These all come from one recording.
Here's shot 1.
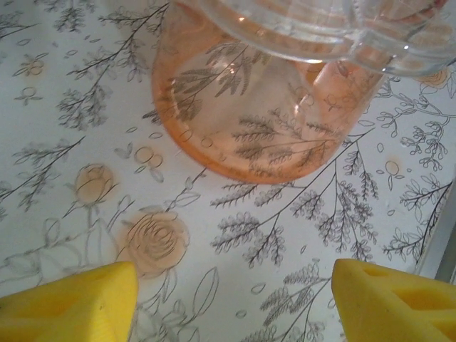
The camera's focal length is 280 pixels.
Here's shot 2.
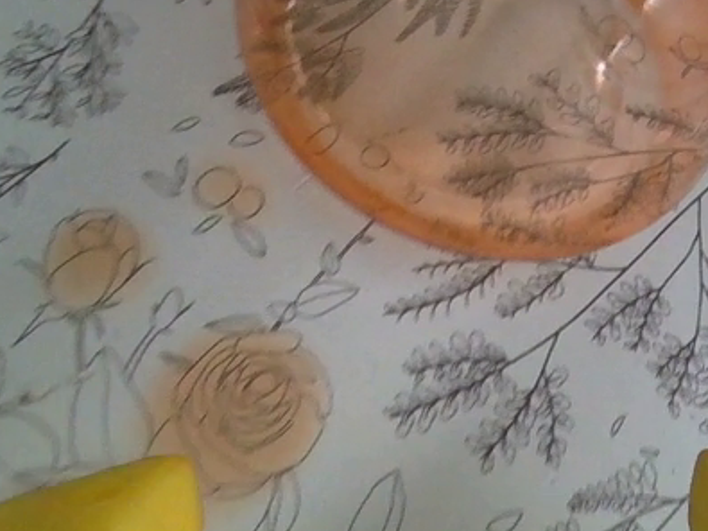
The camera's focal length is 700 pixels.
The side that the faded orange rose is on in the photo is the left.
